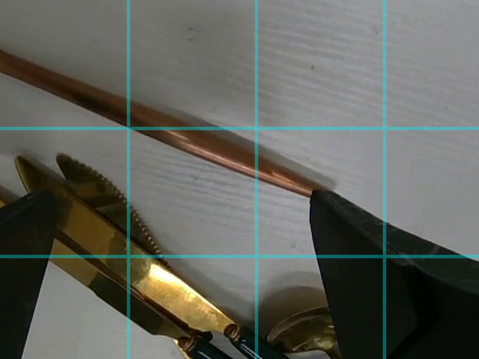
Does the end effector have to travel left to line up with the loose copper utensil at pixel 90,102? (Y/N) Y
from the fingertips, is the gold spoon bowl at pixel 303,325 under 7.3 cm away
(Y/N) N
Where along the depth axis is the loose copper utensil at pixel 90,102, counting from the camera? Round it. About 15 cm from the camera.
